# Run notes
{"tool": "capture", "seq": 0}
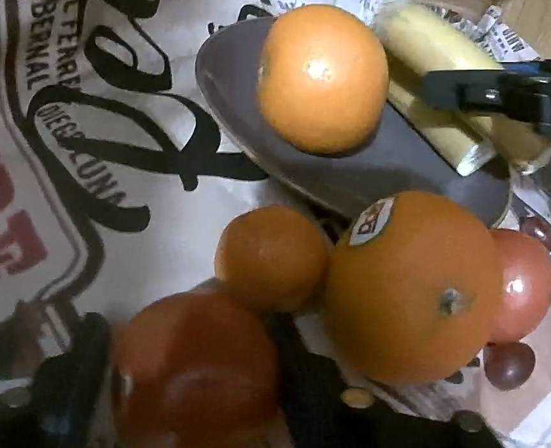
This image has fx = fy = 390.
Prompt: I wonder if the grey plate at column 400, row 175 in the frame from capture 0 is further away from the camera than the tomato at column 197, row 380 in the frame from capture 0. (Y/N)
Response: Y

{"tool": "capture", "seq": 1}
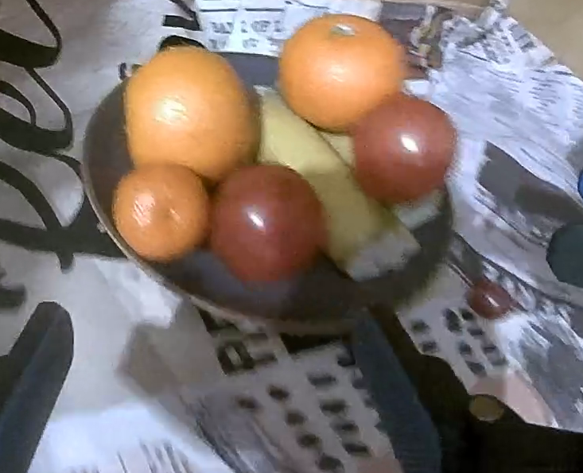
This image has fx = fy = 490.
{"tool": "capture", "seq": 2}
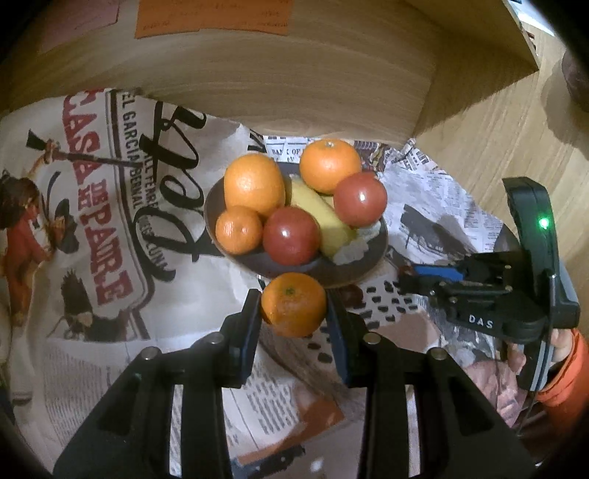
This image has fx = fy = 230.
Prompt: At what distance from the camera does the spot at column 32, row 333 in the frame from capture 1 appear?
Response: 3.6 inches

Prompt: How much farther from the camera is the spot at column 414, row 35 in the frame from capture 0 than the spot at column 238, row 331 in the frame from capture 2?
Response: 3.5 inches

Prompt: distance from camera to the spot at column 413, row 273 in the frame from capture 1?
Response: 9.0 inches

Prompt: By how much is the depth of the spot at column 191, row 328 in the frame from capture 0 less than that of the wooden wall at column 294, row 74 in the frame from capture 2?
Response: 7.0 inches

